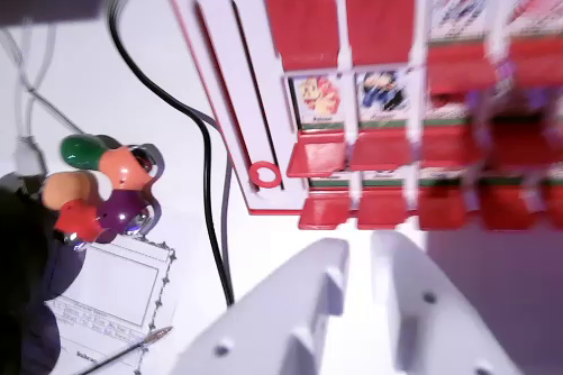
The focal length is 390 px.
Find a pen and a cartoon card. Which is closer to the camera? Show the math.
Pen: at (156, 335), depth ≈ 26.4 cm
Cartoon card: at (316, 93), depth ≈ 19.1 cm
Compare the depths: 19.1 < 26.4
Closer: cartoon card
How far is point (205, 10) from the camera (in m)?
0.163
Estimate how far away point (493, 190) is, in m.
0.211
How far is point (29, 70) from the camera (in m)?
0.289
